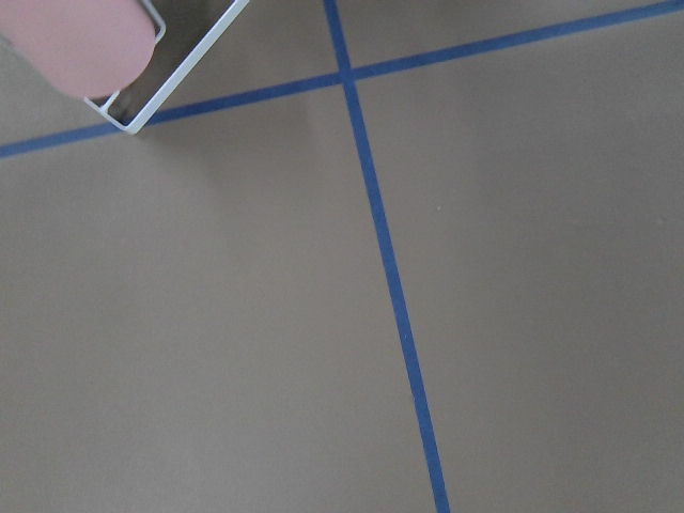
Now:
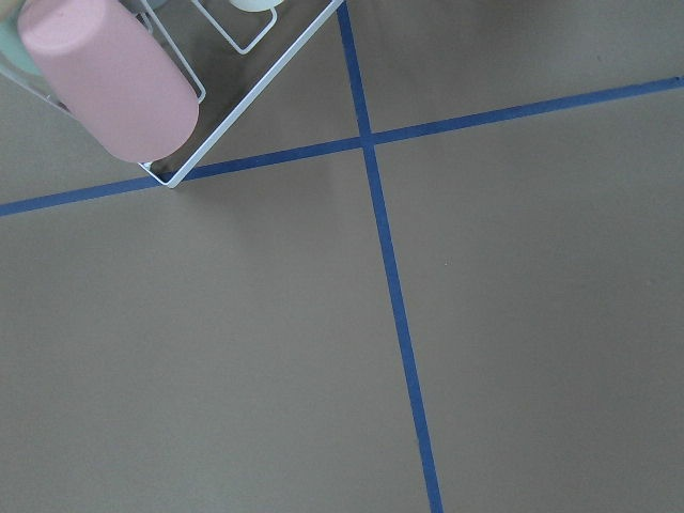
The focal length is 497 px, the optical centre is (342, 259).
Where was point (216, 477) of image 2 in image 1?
[193, 449]
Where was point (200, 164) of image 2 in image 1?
[163, 106]
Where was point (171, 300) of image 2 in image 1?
[137, 259]
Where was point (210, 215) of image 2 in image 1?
[176, 163]
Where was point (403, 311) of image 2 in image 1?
[392, 262]
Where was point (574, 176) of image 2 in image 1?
[575, 109]
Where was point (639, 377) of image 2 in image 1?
[649, 326]
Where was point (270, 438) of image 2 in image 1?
[251, 405]
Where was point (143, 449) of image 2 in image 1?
[113, 422]
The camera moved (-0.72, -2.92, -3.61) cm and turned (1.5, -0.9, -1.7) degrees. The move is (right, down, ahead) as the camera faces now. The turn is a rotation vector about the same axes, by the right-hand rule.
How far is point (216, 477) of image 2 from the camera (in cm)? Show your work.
Match in image 1: (193, 449)
Lens distortion: small
Without the rotation = (193, 449) rotated by (-1.5, 0.9, 1.7) degrees = (194, 459)
Parallax in x = 194 - 216 = -22 px
Pixels from centre = 194 - 342 = -148 px
Depth = (focal length * move right - pixels from centre * move ahead) / parallax = (497 * (-0.72) - (-148) * (-3.61)) / (-22) = (-357.84 - 534.28) / (-22) = -892.12 / (-22) = 40.6 cm
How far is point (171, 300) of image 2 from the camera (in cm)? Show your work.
Match in image 1: (137, 259)
Lens distortion: small
Without the rotation = (137, 259) rotated by (-1.5, 0.9, 1.7) degrees = (146, 266)
Parallax in y = 266 - 300 = -34 px
Pixels from centre = 266 - 259 = 7 px
Depth = (focal length * move down - pixels from centre * move ahead) / parallax = (497 * (-2.92) - 7 * (-3.61)) / (-34) = (-1451.24 - (-25.27)) / (-34) = -1425.97 / (-34) = 41.9 cm
